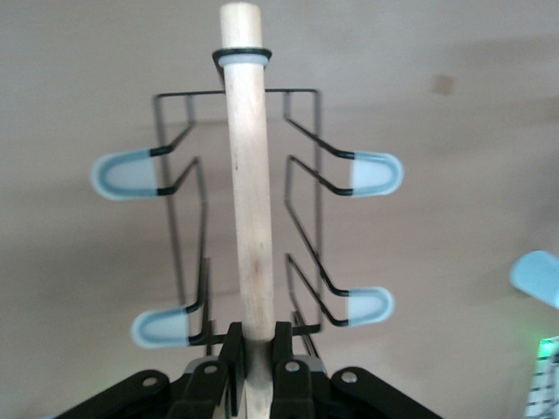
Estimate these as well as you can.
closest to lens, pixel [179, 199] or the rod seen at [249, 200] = rod seen at [249, 200]
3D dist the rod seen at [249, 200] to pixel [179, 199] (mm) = 352
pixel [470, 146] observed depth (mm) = 488
